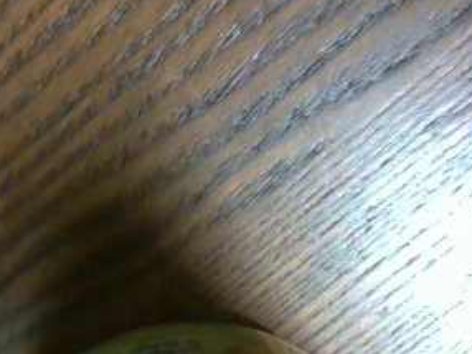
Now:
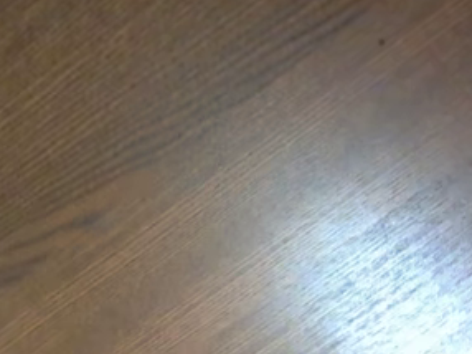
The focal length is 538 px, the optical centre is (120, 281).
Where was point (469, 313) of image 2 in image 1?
out of view
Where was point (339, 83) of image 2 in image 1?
out of view
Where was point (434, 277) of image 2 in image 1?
out of view
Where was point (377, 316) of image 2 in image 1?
out of view
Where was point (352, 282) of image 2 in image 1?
out of view
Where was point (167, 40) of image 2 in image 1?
out of view
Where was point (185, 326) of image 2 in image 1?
out of view
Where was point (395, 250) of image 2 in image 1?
out of view
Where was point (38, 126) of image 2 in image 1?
out of view
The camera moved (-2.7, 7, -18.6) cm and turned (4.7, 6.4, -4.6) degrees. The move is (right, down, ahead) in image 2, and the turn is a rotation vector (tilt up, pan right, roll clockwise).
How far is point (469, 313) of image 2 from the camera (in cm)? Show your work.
Match in image 1: out of view, so can't triangulate
Depth by eye ≈ 32.9 cm
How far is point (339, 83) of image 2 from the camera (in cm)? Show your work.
Match in image 1: out of view, so can't triangulate
Depth by eye ≈ 27.4 cm
